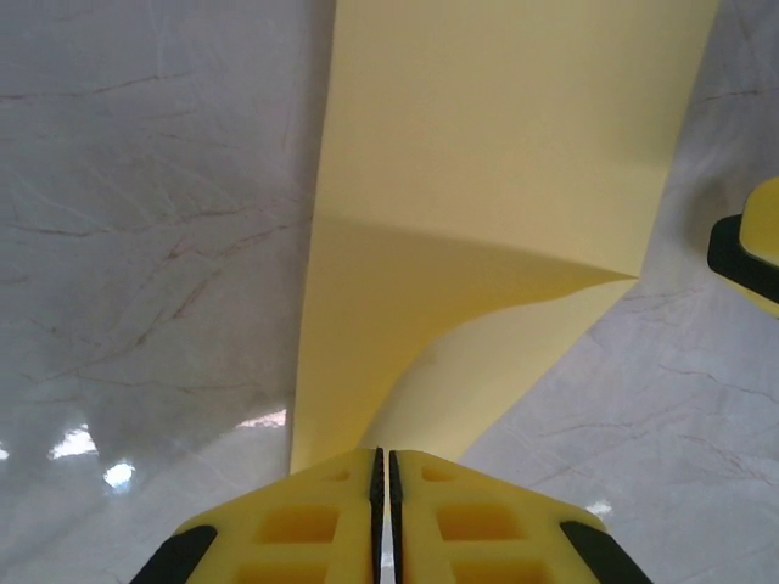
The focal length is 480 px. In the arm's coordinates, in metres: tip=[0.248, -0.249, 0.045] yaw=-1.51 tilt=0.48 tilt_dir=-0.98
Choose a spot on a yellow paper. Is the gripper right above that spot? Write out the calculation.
Yellow paper: at (502, 130)
Going straight down, the gripper lands at: (338, 413)
Error right in the picture ≈ 0.042 m
Error up in the picture ≈ 0.068 m
Picture right, in the arm's axes = (cos(yaw), sin(yaw)) = (cos(-1.51), sin(-1.51)) = (0.061, -0.998)
Picture up, in the arm's axes = (-sin(yaw), cos(yaw)) = (0.998, 0.061)
Move = error right * picture right + error up * picture up = 0.042 * (0.061, -0.998) + 0.068 * (0.998, 0.061) = (0.070, -0.038) m
Target = tip + move = (0.248, -0.249) + (0.070, -0.038) = (0.318, -0.287) m
Distance to move = sqrt(0.070^2 + (-0.038)^2) = 0.080 m
Lined up (within 0.02 m)? 0.080 >= 0.02, so no
